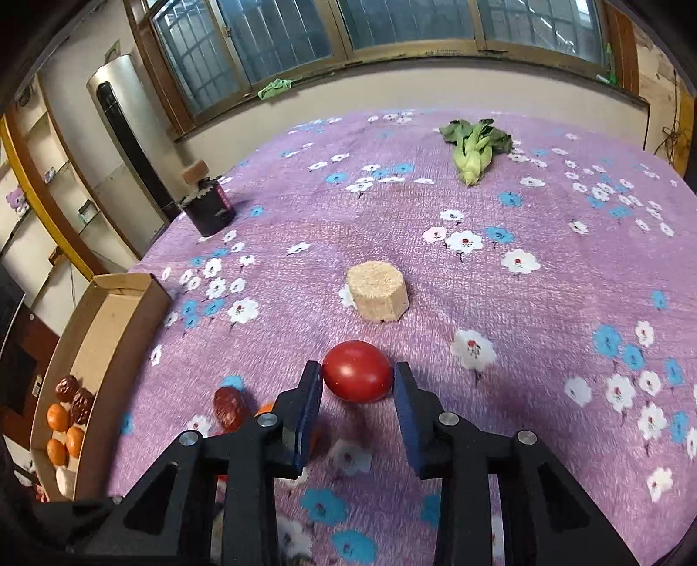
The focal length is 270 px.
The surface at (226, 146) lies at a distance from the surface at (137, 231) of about 0.94m.
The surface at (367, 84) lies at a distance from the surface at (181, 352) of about 1.22m.
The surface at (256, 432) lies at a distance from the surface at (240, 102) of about 1.66m.
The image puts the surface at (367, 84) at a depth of 0.88m.
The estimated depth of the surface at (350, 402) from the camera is 0.13m.
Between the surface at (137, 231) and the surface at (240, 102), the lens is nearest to the surface at (240, 102).
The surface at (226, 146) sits 1.37m from the camera.
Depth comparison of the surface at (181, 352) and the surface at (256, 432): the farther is the surface at (181, 352).
